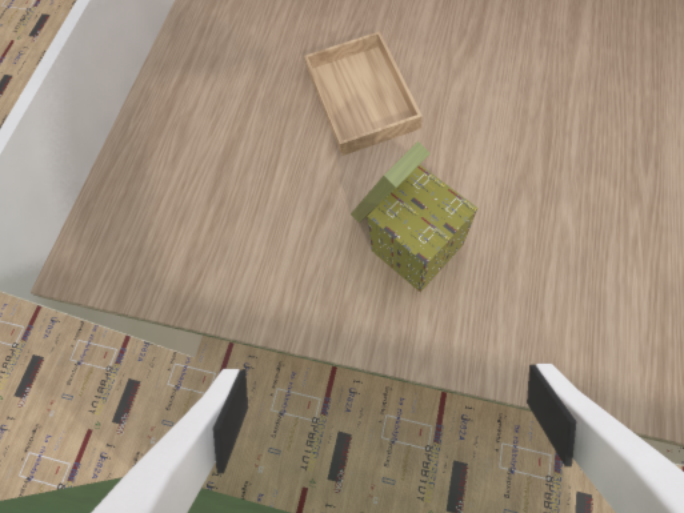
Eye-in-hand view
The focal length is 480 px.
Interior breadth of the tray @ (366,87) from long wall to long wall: 127 millimetres
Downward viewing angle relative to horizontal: 70°
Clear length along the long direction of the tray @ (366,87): 179 millimetres
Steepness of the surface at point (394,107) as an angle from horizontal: 0°
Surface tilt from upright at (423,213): 90°
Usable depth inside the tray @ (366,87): 30 millimetres
